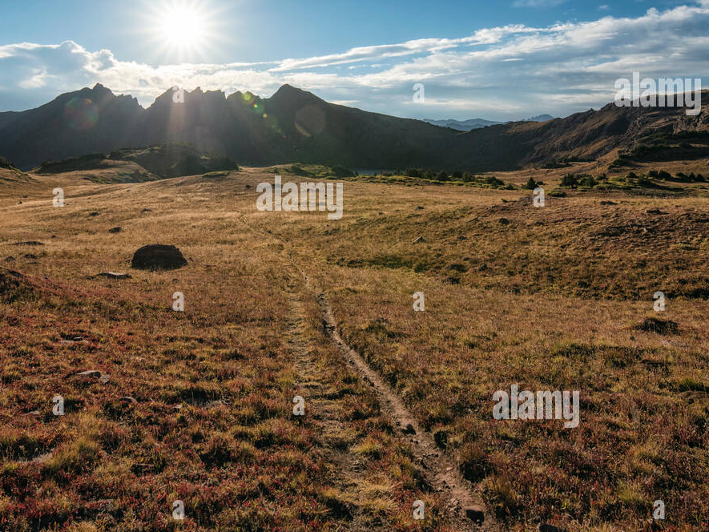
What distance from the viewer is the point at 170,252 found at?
34385 mm

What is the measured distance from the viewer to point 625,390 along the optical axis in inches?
587

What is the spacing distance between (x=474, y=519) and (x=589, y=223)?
38.9 m

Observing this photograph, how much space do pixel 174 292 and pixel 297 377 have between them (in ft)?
43.2

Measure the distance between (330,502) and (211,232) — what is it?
46.3 metres

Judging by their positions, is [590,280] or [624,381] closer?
[624,381]

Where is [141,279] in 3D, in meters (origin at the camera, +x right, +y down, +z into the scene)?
(-14.36, 0.87, 27.92)

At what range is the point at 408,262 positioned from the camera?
3907 centimetres

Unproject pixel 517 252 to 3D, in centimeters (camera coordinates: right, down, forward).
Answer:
(1315, -125, 3836)

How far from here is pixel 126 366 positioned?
14.6 meters

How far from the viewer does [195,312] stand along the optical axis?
22.0 metres

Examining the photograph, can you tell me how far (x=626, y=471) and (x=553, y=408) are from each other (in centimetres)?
306

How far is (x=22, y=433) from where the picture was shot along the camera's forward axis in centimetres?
959

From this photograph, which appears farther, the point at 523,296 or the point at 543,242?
the point at 543,242

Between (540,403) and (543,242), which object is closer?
(540,403)

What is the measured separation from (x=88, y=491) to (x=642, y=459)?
11.9m

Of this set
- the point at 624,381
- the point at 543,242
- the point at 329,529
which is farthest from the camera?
the point at 543,242

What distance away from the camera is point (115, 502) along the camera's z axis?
815 cm

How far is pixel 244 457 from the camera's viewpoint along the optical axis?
1043cm

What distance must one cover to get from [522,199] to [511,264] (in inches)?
831

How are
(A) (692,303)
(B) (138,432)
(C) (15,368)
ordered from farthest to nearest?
(A) (692,303) → (C) (15,368) → (B) (138,432)

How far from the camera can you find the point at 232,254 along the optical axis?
39528 mm

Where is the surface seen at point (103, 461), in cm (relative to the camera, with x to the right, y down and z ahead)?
(-554, 427, 932)
